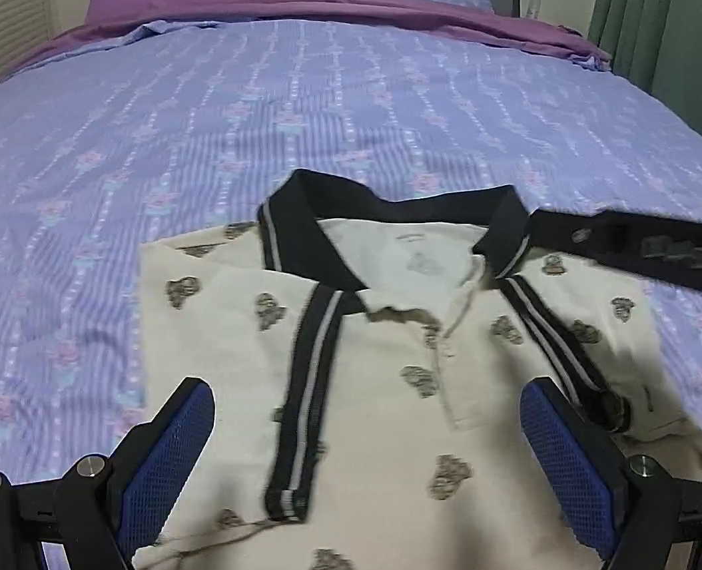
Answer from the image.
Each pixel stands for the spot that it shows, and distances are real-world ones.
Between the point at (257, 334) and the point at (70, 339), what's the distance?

about 12.1cm

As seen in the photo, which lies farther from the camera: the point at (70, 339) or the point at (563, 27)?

the point at (563, 27)

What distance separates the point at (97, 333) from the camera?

about 20.9cm

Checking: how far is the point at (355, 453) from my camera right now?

about 18.0cm

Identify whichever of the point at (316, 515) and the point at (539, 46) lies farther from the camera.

the point at (539, 46)

